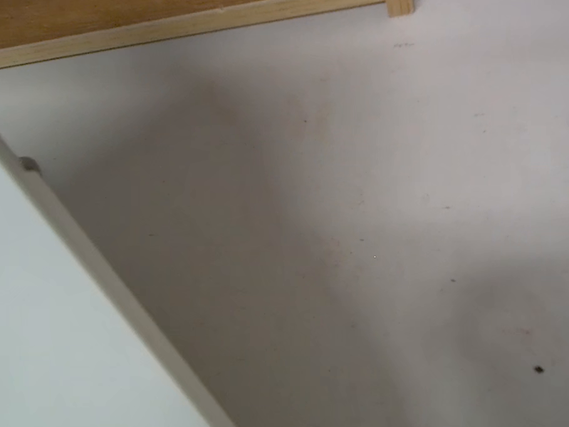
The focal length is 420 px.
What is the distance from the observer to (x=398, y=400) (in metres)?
0.142

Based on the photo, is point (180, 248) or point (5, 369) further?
point (180, 248)

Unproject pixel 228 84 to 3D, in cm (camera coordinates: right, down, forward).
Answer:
(-2.5, -5.7, 20.9)

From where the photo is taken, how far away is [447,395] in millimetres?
136

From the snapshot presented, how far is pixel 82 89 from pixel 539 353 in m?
0.245

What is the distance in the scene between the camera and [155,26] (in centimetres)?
21.4

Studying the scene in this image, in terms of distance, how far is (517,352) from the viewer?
131 mm

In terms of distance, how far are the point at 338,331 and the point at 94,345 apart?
83 mm

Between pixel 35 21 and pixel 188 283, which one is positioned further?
pixel 35 21

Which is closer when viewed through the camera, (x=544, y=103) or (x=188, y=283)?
(x=544, y=103)

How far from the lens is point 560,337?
12.7 cm

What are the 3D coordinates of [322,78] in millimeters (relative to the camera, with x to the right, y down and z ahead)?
(19, -56, 190)

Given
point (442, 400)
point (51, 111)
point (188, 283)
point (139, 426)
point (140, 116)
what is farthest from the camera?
point (51, 111)

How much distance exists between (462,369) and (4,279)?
13.1 centimetres

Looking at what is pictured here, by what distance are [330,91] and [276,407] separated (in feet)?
0.403

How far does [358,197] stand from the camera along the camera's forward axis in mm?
168

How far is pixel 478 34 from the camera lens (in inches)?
6.62

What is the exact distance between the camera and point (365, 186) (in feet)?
0.552

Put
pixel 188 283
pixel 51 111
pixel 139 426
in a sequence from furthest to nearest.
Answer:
pixel 51 111 → pixel 188 283 → pixel 139 426

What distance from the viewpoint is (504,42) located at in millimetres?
163

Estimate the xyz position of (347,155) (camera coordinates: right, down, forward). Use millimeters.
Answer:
(28, -22, 175)

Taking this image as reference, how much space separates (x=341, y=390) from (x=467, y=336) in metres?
0.049

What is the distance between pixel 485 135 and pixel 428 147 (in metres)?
0.022
